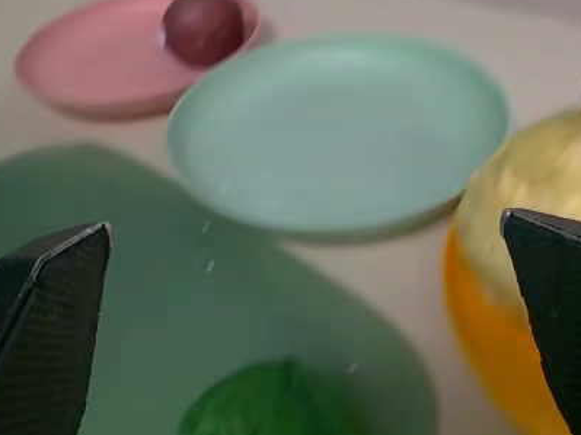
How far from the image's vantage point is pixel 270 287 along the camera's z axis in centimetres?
26.1

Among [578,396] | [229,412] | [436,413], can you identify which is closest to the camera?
[578,396]

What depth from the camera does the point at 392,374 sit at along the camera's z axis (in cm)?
22.2

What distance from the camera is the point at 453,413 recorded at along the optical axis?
0.209 m

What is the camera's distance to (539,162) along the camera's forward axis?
0.200 m

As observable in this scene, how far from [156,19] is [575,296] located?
469 millimetres

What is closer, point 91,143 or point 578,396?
point 578,396

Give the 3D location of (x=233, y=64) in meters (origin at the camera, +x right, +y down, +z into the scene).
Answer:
(-0.039, -0.105, 0.390)

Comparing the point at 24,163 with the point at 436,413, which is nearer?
the point at 436,413

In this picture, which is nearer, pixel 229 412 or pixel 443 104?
pixel 229 412

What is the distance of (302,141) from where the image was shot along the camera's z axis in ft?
1.115

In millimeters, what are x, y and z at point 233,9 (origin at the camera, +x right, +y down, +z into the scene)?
(-42, -153, 414)

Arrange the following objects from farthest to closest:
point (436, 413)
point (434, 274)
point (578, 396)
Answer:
point (434, 274) > point (436, 413) > point (578, 396)

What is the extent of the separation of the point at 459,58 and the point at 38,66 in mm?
326

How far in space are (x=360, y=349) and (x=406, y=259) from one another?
0.177 ft

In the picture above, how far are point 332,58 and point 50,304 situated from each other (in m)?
0.348

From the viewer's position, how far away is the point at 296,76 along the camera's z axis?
1.286 ft

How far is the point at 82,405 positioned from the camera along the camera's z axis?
0.270 feet

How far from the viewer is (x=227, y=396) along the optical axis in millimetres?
172

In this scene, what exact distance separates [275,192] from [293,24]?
8.46 inches

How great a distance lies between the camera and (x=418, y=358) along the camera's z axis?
0.745 feet

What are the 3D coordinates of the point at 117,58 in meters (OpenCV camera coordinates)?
(-0.141, -0.129, 0.455)

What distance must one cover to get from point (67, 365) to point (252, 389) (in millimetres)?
102
